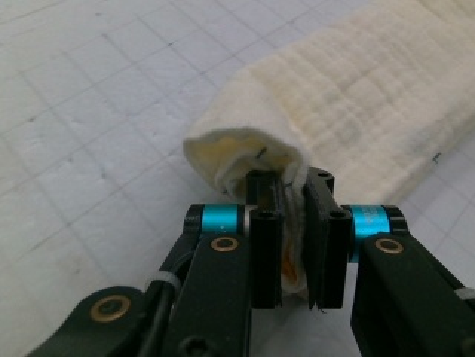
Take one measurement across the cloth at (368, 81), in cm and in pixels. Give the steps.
True size ~ 8.0 cm
Edges: (321, 30), (435, 155)
Size in the image = sqrt((435 - 321)**2 + (155 - 30)**2) = 169 px
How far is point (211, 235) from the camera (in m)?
0.07
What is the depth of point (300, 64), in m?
0.14
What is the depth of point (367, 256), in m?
0.07
